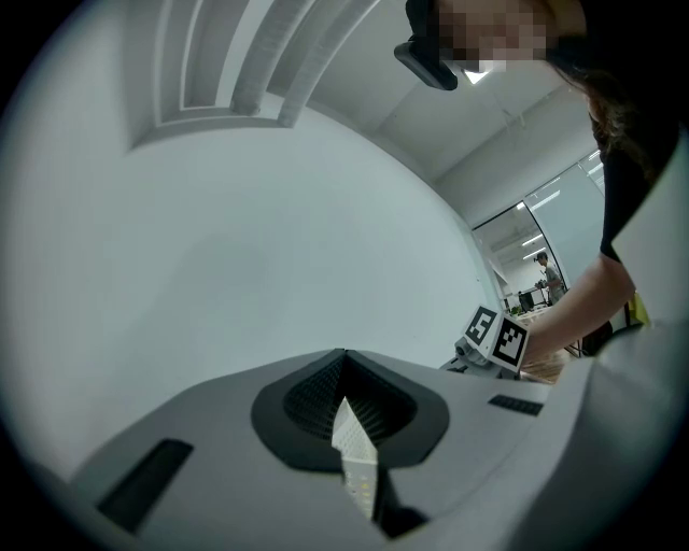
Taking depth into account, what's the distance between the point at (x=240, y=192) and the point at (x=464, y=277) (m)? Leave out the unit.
1.441
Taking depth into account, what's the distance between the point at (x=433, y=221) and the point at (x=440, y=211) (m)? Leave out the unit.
0.468
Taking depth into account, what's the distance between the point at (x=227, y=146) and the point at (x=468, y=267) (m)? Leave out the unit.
1.830
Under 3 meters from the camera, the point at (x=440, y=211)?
Yes
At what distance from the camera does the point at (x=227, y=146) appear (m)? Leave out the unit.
0.397
